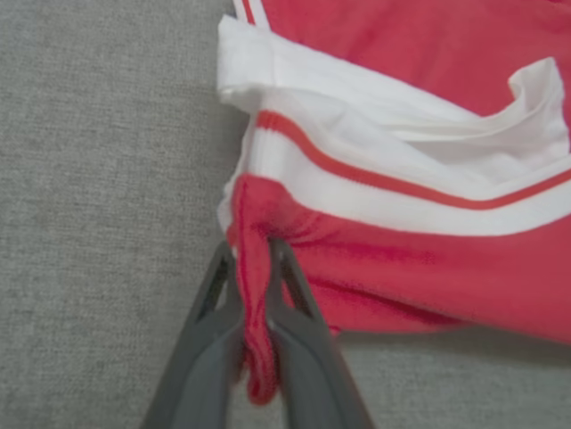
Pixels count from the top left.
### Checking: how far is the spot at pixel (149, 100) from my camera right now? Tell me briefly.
Roughly 0.163 m from the viewpoint.

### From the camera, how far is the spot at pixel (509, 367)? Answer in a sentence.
I'd say 0.148 m.

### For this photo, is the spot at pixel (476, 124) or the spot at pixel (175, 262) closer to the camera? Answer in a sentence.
The spot at pixel (175, 262) is closest.

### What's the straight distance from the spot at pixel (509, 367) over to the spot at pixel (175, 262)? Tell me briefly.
Somewhere around 0.117 m.

